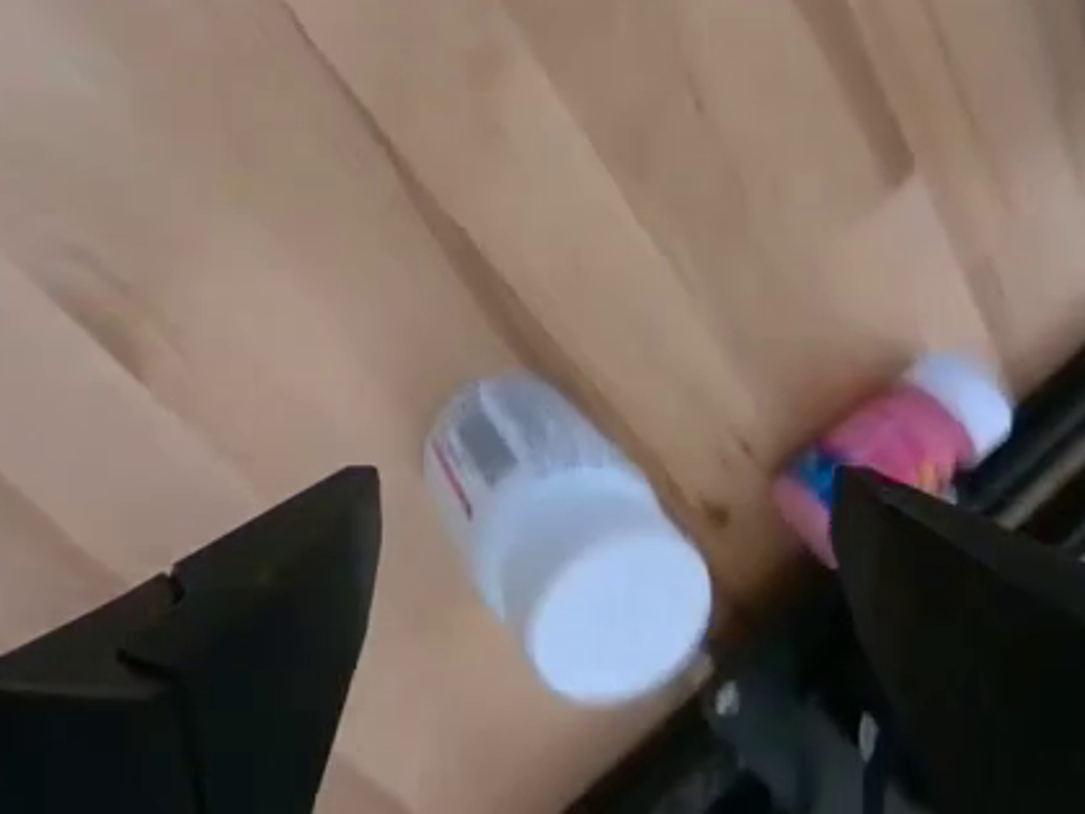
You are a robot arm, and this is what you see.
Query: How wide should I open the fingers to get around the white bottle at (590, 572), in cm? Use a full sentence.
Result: The real-world width of the white bottle at (590, 572) is close to 4.6 centimeters.
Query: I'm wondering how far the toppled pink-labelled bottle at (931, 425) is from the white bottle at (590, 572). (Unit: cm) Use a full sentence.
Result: The direct distance between the white bottle at (590, 572) and the toppled pink-labelled bottle at (931, 425) works out to 16.2 centimeters.
